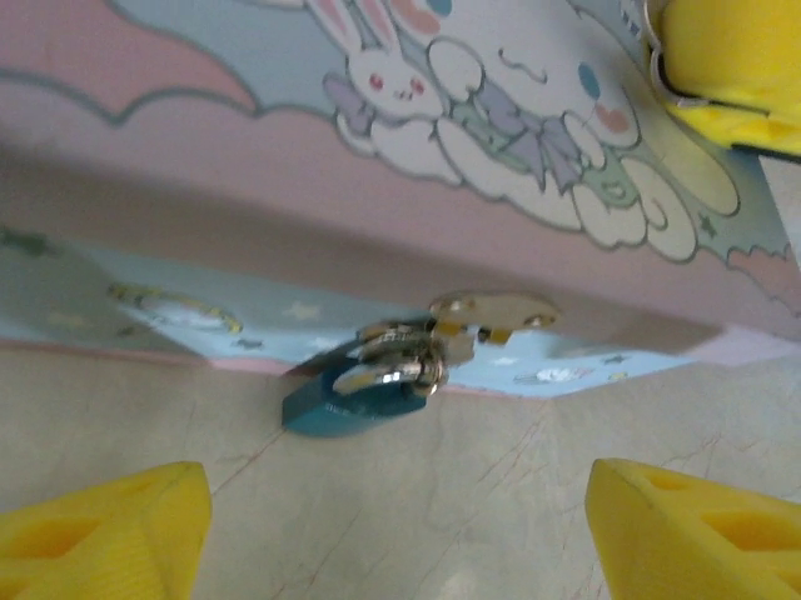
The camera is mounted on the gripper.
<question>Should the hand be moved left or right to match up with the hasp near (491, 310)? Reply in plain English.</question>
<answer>With the gripper as reference, the hasp near (491, 310) sits to the right.</answer>
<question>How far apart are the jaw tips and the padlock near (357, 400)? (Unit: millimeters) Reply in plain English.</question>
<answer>The straight-line distance between the gripper tips and the padlock near (357, 400) is 18 millimeters.</answer>
